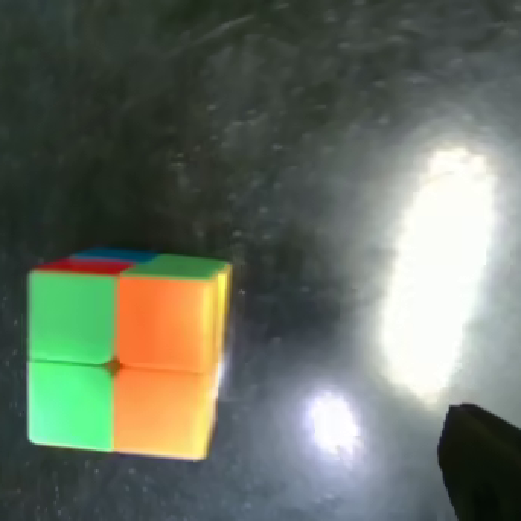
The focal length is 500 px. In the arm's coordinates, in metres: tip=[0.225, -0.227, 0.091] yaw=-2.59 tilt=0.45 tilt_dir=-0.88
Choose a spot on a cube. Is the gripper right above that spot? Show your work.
Cube: at (125, 352)
Where the gripper would land: (252, 297)
Offset right in the image: about -0.029 m
Offset up in the image: about -0.002 m
Image right, in the arm's axes = (cos(yaw), sin(yaw)) = (cos(-2.59), sin(-2.59)) = (-0.852, -0.524)
Image up, in the arm's axes = (-sin(yaw), cos(yaw)) = (0.524, -0.852)
Move = offset right * image right + offset up * image up = -0.029 * (-0.852, -0.524) + (-0.002) * (0.524, -0.852) = (0.024, 0.017) m
Goal = tip + move = (0.225, -0.227) + (0.024, 0.017) = (0.249, -0.210) m
Distance to move = sqrt(0.024^2 + 0.017^2) = 0.029 m
Lined up (within 0.02 m)? 0.029 >= 0.02, so no
